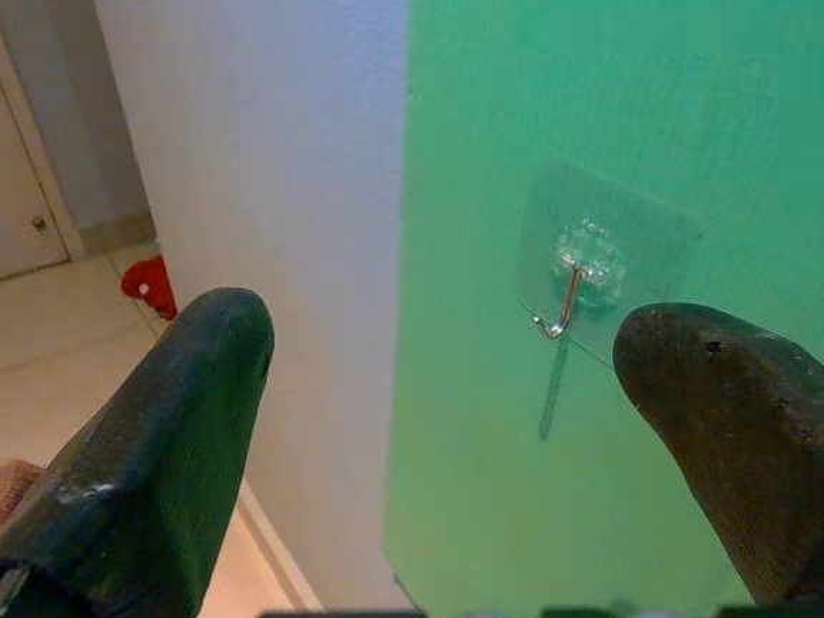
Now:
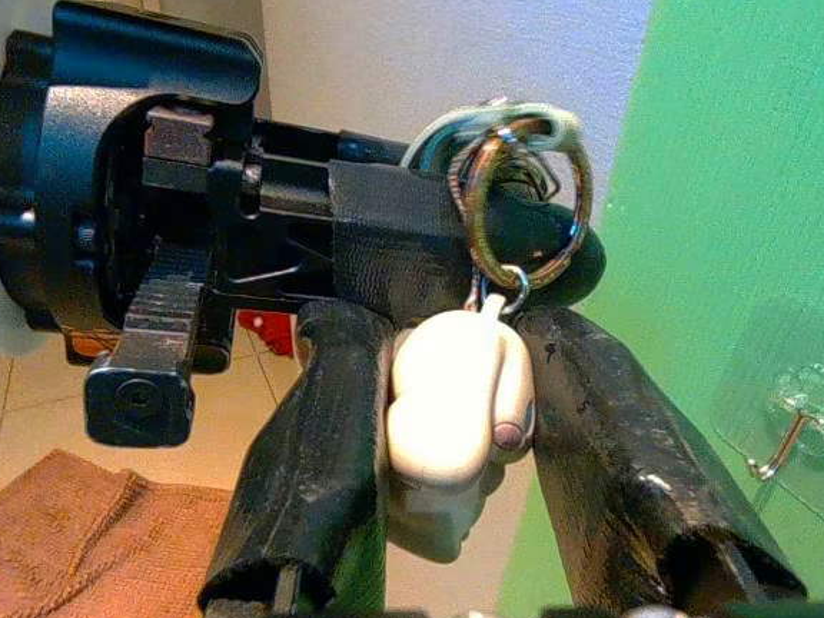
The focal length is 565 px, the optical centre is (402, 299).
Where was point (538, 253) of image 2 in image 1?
moved
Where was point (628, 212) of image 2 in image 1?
[425, 99]
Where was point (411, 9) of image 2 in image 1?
out of view
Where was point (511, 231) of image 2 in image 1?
moved
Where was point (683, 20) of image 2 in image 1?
out of view
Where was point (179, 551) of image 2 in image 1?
hidden
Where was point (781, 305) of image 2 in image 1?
[552, 166]
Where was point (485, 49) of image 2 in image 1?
out of view
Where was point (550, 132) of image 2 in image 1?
moved
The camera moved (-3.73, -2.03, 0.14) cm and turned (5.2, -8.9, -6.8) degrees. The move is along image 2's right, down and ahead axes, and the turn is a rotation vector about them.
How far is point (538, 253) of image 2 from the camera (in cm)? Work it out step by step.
Match in image 1: it moved, so can't triangulate
Depth ≈ 10.6 cm
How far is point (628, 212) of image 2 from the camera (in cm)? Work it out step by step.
Match in image 1: (425, 99)
Lens distortion: small
Corrected for the turn = (425, 99) rotated by (-5.2, 8.9, 6.8) degrees = (533, 161)
Disparity in x = 533 − 628 = -95 px
Pixels from centre = 533 − 402 = 131 px
Depth = (focal length × move right − pixels from centre × move ahead) ÷ disparity = (565 × (-3.73) − 131 × 0.14) ÷ (-95) = (-2107.45 − 18.34) ÷ (-95) = -2125.79 ÷ (-95) = 22.4 cm
